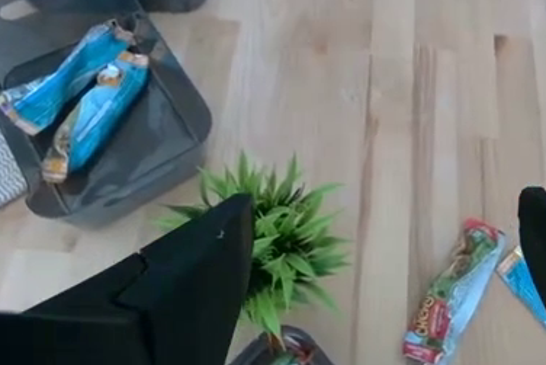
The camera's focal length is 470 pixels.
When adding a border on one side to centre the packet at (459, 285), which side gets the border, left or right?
Right.

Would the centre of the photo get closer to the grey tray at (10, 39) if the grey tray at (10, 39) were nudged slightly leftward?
No.

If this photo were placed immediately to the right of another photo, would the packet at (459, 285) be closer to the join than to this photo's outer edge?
No.

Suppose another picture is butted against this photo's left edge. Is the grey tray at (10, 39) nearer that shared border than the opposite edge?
Yes.

